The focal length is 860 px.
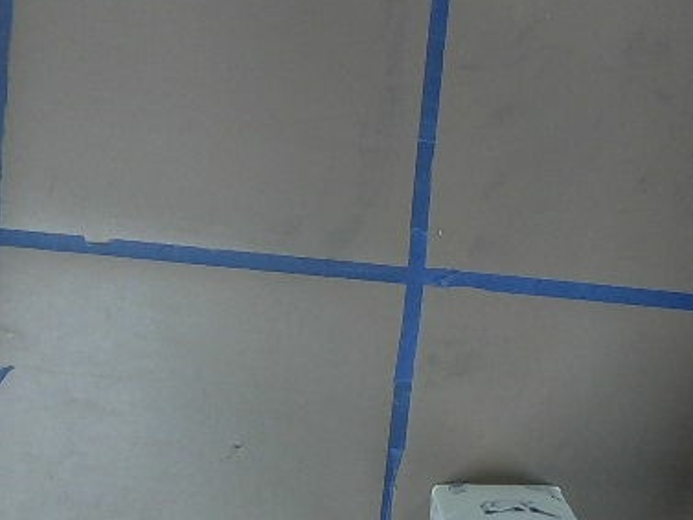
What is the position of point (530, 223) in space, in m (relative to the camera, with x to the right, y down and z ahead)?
(0.105, -0.021, 0.488)

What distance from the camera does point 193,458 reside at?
502 mm

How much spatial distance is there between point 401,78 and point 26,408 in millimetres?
290

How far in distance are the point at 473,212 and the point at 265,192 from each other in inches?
4.69

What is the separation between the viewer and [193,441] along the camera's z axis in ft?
1.645

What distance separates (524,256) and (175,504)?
251 mm

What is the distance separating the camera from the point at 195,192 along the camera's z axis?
19.51 inches

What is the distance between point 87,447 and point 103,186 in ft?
0.501

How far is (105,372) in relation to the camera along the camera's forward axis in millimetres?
502

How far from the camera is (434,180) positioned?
48.9cm

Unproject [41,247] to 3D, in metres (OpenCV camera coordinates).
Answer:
(-0.175, -0.007, 0.501)

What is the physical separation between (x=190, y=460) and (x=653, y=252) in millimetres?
295

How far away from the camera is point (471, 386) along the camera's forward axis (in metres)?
0.493

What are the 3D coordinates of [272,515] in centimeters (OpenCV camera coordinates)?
(-4.4, 15.1, 50.1)

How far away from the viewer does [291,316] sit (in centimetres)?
49.6

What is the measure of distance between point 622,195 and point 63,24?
32.9 cm

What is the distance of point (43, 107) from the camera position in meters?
0.498

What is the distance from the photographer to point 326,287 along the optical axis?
0.494 meters
